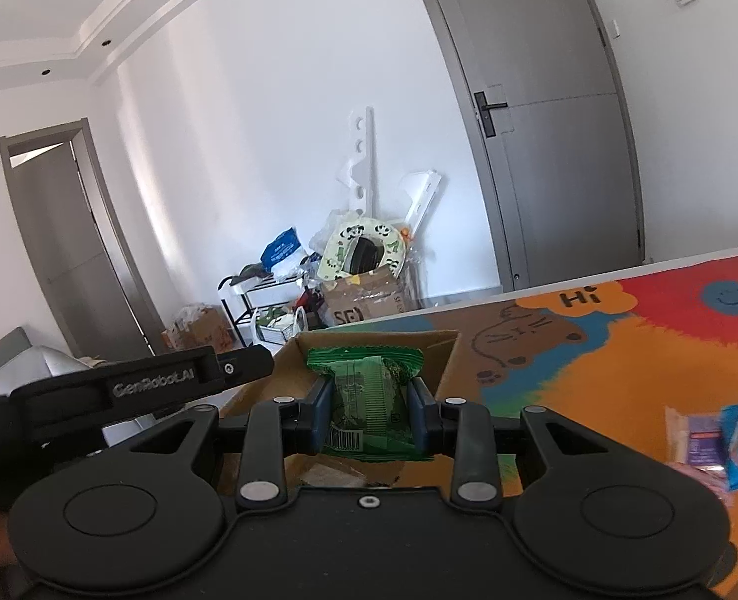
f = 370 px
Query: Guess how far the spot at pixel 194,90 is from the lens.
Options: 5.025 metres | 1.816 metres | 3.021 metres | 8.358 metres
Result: 1.816 metres
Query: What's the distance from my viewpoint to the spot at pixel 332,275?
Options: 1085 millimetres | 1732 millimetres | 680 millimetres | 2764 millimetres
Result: 1732 millimetres
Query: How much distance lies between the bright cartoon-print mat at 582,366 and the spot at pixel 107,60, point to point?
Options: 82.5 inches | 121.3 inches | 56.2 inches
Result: 121.3 inches
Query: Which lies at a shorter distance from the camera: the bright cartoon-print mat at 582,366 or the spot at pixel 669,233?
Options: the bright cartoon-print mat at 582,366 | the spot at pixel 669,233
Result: the bright cartoon-print mat at 582,366
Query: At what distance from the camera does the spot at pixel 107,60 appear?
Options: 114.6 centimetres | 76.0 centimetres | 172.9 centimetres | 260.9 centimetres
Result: 172.9 centimetres
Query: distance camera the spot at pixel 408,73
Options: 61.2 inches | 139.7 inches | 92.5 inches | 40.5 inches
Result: 61.2 inches
